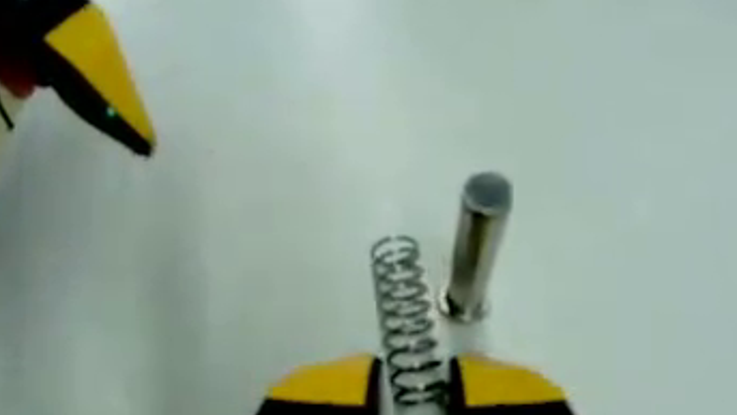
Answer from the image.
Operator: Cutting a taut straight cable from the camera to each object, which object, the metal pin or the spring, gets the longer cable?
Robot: the spring
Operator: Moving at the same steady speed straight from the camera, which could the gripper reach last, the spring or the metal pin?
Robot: the spring
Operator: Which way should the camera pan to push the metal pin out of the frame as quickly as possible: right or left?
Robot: left
